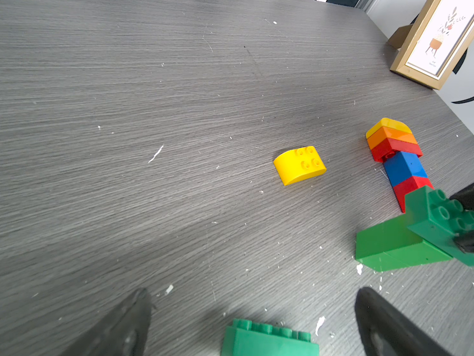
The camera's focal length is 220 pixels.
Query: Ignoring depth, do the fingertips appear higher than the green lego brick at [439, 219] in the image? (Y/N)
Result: N.
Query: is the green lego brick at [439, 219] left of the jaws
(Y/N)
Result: N.
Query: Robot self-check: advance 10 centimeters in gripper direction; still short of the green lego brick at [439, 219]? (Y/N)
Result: N.
